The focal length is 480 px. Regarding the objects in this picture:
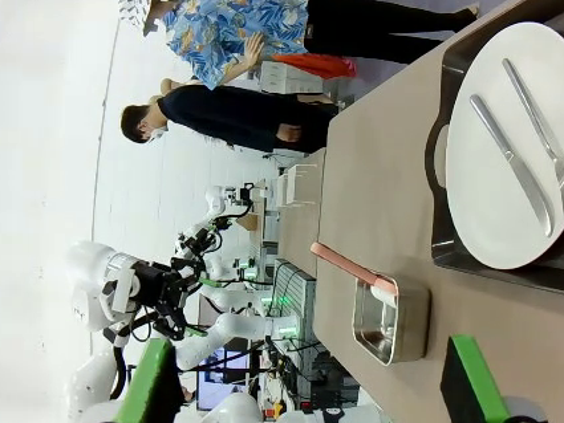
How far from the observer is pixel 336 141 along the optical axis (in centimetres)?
121.3

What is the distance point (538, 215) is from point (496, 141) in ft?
0.366

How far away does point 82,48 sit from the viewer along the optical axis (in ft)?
12.922

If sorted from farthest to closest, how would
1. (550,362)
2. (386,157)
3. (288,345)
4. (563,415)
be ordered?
(288,345), (386,157), (550,362), (563,415)

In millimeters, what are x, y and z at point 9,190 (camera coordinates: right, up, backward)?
(-2429, 196, -3825)

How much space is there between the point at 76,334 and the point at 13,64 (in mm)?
2515

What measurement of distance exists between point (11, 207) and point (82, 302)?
3.567 metres

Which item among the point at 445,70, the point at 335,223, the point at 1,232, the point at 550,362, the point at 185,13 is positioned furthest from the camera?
the point at 1,232

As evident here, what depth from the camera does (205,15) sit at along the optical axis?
6.300 ft

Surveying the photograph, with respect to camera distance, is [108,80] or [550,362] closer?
[550,362]

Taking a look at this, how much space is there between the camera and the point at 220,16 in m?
1.930

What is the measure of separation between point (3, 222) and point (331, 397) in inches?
127.13

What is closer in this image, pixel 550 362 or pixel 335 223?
pixel 550 362

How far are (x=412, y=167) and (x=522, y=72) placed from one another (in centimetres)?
32.1

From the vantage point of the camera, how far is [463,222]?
0.534 meters

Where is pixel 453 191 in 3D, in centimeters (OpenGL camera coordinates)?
(20.9, 2.5, -56.4)

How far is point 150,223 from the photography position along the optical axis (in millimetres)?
4113

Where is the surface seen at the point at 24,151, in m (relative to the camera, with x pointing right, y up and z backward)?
(-2.294, 0.532, -3.847)

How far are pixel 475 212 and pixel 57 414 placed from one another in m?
4.575

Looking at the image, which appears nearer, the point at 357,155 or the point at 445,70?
the point at 445,70

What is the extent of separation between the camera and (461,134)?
1.833 ft

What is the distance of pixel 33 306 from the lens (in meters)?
3.889

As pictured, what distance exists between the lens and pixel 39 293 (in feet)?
12.797
